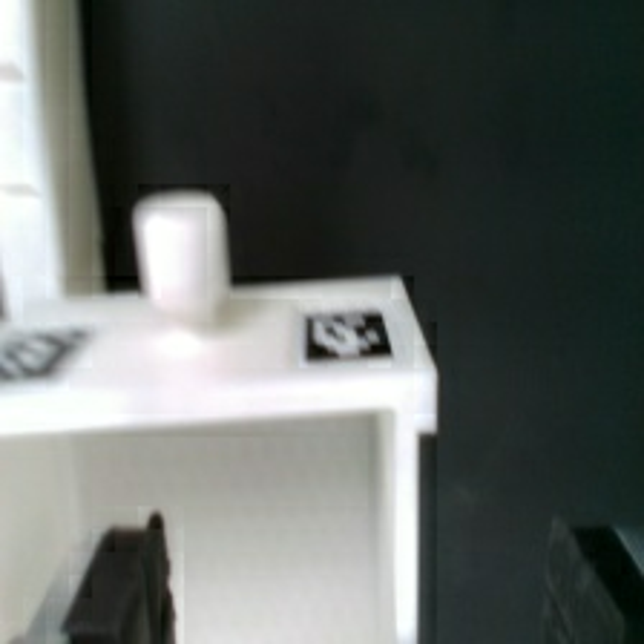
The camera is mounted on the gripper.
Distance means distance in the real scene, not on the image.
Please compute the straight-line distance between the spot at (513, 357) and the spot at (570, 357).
2.5 cm.
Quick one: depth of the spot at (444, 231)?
18.5 cm.
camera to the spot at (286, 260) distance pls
18.6 cm.
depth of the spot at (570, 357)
19.5 cm.
